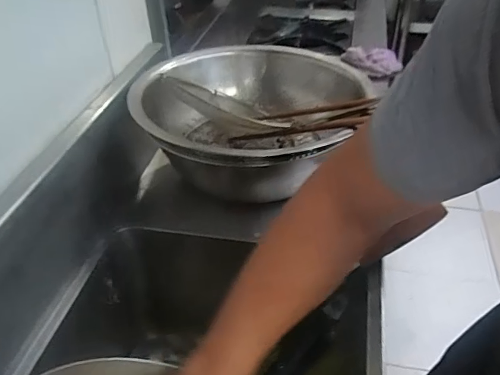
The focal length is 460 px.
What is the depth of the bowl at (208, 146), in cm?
70.7
